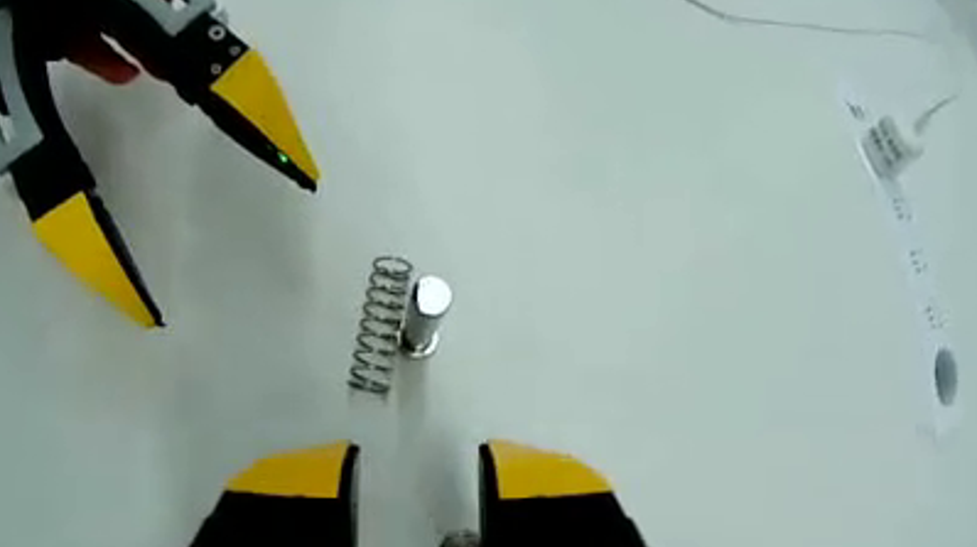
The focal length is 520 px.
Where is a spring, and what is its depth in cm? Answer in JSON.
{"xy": [386, 305], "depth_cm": 20.0}
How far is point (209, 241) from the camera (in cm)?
20.7
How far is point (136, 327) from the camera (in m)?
0.19
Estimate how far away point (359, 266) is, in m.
0.21
